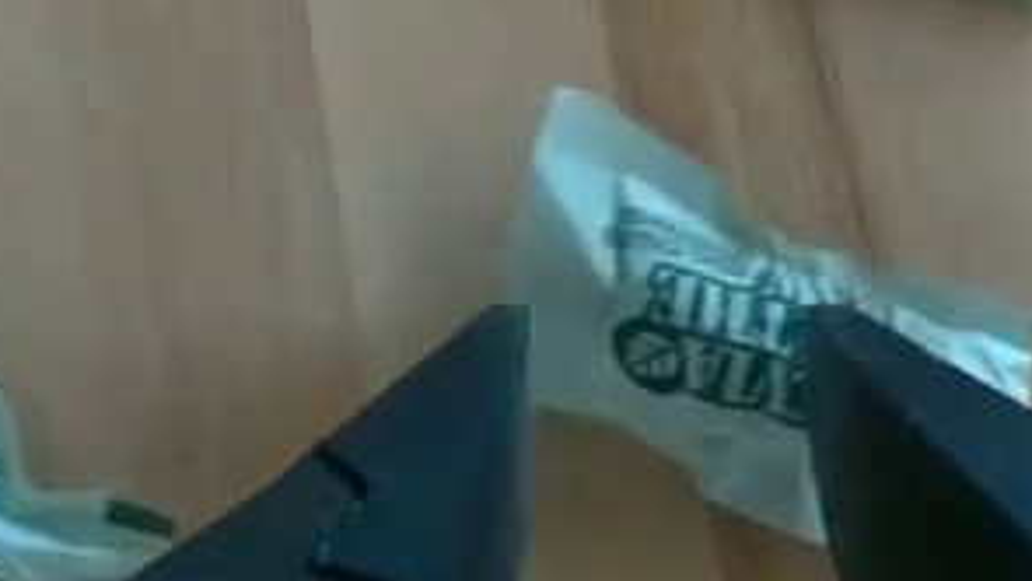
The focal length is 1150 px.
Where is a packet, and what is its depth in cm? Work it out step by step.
Location: (774, 351)
Opposite edges: (681, 465), (793, 243)
Size in pixels = √((793 - 681)² + (465 - 243)²) = 249 px
Physical size ≈ 2.6 cm
Depth = focal length · physical size / size in pixels = 1150 · 2.6 / 249 = 12.0 cm
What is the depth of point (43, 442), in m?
0.117
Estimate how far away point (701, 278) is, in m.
0.113
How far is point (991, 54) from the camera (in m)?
0.126
